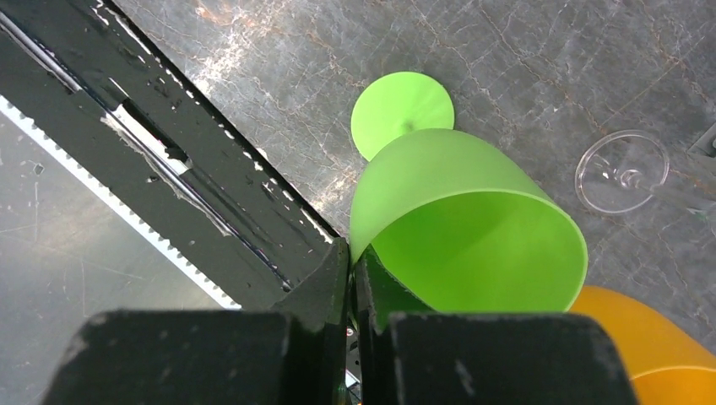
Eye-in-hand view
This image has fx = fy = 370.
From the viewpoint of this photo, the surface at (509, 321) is 0.03 meters away.
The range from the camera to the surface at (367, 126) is 0.26 meters.
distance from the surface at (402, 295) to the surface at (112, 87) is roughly 0.30 meters
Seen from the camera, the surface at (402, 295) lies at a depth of 0.09 meters.
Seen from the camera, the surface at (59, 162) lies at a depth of 0.30 meters.
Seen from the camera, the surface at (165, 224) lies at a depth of 0.31 meters.
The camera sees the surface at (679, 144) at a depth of 0.27 meters.
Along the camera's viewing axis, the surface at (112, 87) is 0.28 meters out.
